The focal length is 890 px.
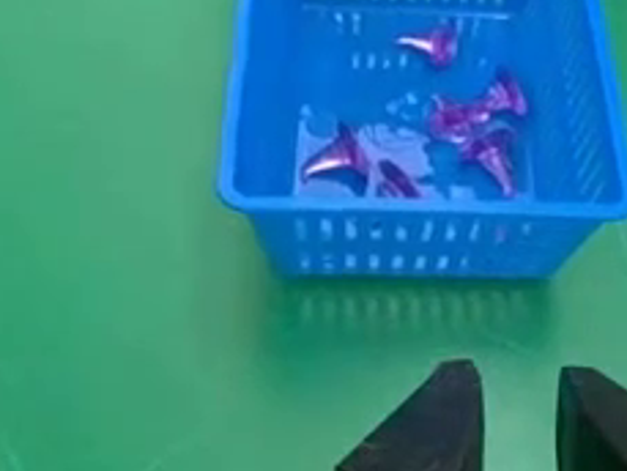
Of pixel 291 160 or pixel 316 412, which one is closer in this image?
pixel 316 412

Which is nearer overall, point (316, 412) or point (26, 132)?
point (316, 412)

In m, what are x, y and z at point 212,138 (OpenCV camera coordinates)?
(-0.034, -0.034, 0.320)

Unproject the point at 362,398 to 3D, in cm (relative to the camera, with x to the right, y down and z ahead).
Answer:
(1.5, 4.7, 25.8)

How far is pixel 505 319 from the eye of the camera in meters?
0.27

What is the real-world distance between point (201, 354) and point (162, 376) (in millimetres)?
12

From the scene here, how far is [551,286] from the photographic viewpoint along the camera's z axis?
0.922 feet

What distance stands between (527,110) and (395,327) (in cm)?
9.9

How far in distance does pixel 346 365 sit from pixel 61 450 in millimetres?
81

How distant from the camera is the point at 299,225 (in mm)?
247

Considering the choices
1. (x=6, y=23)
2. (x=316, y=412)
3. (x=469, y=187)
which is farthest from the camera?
(x=6, y=23)

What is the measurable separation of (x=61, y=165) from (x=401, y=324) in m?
0.13

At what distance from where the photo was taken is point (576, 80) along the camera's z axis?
0.28 m

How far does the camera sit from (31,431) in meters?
0.26

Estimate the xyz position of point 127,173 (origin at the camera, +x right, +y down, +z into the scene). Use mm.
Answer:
(-61, -21, 312)

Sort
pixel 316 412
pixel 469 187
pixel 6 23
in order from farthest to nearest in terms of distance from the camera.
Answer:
1. pixel 6 23
2. pixel 469 187
3. pixel 316 412

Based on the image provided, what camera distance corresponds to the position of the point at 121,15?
356 mm

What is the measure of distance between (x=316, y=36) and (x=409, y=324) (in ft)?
0.41

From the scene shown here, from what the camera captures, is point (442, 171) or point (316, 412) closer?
point (316, 412)

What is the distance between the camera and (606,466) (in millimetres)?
78

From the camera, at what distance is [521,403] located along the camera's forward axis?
0.26 m

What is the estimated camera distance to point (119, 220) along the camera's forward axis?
0.985 ft

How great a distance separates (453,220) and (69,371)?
119 millimetres
